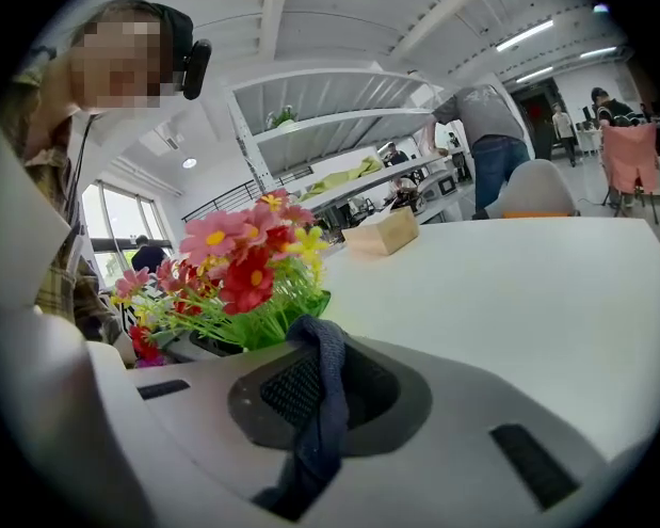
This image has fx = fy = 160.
Distance of pixel (197, 213) from camera < 3m? Return a boolean. Answer: False
How far away from the viewer does pixel (225, 203) sit? Answer: About 5.92m
Tell me how far into the scene pixel (298, 176) sits, measured from the camera. Answer: About 7.06m
